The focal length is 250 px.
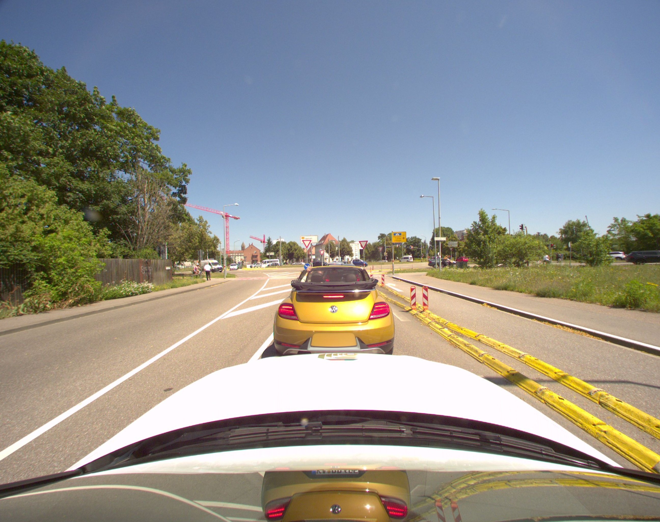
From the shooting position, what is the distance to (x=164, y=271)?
1757cm

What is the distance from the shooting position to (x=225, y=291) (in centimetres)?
1482

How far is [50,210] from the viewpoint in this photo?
10601 mm

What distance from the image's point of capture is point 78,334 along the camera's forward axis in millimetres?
6049

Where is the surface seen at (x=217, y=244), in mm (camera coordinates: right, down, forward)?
(-17689, -2307, 37432)

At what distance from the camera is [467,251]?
23845 millimetres

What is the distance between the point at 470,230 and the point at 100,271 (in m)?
27.1

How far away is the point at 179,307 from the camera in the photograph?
9571 millimetres

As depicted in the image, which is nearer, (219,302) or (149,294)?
(219,302)

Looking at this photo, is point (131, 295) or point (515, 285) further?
point (131, 295)

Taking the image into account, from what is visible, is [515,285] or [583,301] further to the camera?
[515,285]

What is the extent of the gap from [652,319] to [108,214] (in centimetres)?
2634

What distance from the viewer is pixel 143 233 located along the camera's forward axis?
692 inches

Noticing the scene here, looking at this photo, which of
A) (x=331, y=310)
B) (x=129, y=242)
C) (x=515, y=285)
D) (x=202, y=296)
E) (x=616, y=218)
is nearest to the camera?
(x=331, y=310)

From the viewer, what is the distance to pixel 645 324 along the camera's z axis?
195 inches

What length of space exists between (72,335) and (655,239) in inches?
2780

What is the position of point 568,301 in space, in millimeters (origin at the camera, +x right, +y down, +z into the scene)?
(6983, 1249, 7372)

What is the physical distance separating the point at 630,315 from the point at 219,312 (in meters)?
10.7

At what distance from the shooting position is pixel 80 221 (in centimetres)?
1255

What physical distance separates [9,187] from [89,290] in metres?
5.38

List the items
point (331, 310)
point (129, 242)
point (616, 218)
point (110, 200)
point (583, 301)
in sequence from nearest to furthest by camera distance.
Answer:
point (331, 310) → point (583, 301) → point (110, 200) → point (129, 242) → point (616, 218)

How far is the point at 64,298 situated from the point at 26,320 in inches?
113

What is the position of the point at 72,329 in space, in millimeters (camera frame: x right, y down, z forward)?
(-6865, 1816, 6472)
